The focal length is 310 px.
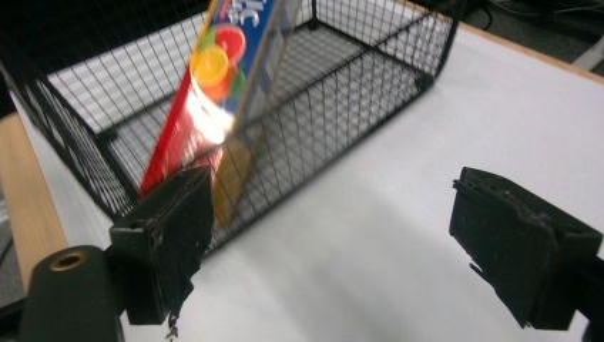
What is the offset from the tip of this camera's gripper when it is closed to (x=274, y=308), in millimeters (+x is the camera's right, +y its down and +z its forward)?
(-28, 90, 104)

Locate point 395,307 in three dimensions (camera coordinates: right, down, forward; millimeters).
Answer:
(64, 93, 210)

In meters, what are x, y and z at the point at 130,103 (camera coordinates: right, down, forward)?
(-0.199, -0.078, 0.359)

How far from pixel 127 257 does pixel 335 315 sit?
0.583ft

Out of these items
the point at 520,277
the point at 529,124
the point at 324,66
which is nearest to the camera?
the point at 520,277

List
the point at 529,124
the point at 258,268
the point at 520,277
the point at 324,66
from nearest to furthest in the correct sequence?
1. the point at 520,277
2. the point at 258,268
3. the point at 529,124
4. the point at 324,66

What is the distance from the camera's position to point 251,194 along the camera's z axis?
272 mm

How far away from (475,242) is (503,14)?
1.929 m

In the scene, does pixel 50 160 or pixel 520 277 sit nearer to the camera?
pixel 520 277

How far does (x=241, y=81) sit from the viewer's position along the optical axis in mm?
215

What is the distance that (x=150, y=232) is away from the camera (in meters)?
0.062

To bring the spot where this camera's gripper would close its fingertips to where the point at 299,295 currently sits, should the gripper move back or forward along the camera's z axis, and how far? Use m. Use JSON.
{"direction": "forward", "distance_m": 0.107}

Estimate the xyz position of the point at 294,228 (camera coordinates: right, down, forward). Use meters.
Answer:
(-0.006, 0.047, 0.251)

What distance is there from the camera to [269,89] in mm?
242

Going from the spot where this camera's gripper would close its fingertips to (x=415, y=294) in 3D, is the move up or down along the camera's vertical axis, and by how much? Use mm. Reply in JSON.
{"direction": "down", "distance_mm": 79}

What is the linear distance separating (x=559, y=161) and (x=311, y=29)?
32.0 cm

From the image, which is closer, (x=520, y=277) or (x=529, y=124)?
(x=520, y=277)

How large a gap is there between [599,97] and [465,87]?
12.5 centimetres

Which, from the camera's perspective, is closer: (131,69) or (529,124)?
(529,124)

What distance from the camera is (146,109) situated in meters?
0.347

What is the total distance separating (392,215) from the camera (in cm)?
25.1

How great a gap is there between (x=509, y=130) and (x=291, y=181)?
214 millimetres

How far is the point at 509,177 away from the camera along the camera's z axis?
0.863ft

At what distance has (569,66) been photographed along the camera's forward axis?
0.353 metres

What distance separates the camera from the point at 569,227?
0.061 meters

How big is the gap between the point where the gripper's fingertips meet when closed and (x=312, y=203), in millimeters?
153
